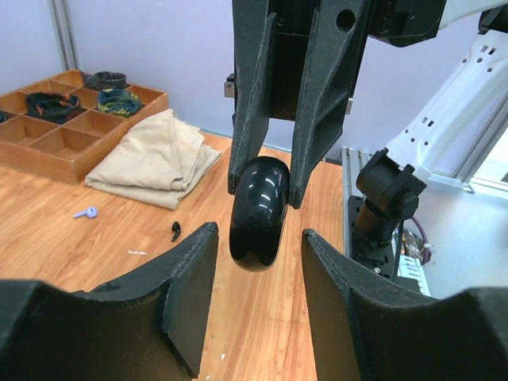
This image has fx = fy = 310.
**Output the position of the lilac earbud relative to the camera: x, y, z in cm, axes x right, y down, z forward.**
[-26.3, 2.9, 46.9]

